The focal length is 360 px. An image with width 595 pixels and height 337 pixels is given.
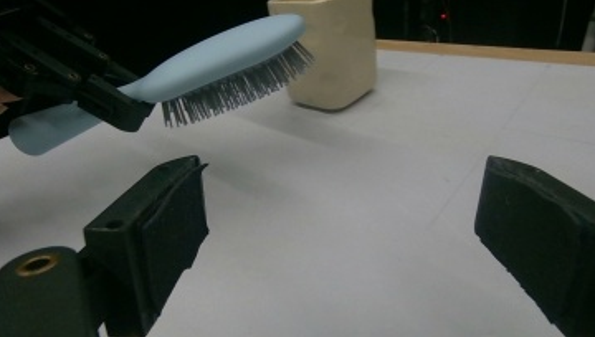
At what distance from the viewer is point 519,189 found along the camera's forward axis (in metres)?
0.082

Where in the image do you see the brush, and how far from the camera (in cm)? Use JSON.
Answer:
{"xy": [210, 63], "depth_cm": 21.6}

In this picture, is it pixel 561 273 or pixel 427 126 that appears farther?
pixel 427 126

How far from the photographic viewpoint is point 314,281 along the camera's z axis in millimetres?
196

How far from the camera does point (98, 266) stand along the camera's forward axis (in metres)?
0.067

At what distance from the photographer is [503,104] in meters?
0.313

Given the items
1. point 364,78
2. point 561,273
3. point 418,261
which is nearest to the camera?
point 561,273

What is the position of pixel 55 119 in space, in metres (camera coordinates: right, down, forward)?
(-0.166, -0.033, 0.250)

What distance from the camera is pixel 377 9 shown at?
65.81 inches

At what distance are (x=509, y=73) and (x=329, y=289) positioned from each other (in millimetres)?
313

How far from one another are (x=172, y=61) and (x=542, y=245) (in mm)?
224

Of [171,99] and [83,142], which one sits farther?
[83,142]

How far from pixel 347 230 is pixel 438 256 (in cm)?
5.6

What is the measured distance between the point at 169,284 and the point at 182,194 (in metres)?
0.021

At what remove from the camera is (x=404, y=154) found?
0.279 meters

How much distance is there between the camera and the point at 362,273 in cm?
19.5

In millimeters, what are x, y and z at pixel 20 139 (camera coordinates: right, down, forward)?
(-190, -20, 252)

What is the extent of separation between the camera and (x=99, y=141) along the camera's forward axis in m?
0.406
